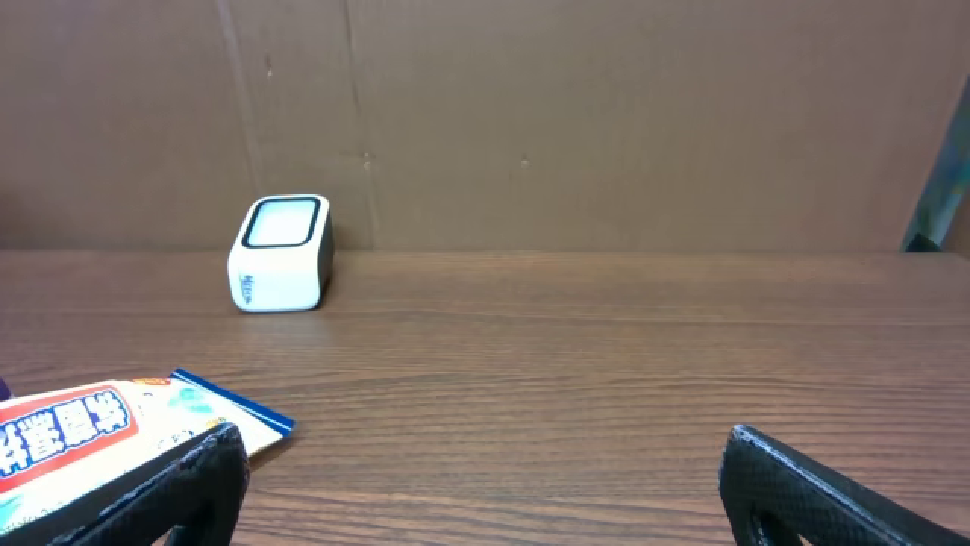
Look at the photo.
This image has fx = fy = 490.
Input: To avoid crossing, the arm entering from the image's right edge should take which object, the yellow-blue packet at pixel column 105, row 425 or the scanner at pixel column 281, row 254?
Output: the scanner
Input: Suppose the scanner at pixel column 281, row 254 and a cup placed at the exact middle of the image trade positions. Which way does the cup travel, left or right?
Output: left
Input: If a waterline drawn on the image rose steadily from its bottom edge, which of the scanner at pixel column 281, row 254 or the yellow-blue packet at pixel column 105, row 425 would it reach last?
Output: the scanner
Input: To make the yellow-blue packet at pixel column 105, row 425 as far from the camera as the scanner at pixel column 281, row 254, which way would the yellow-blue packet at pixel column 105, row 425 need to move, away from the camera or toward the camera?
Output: away from the camera
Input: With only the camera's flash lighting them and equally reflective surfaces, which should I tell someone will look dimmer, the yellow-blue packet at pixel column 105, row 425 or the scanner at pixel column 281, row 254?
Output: the scanner
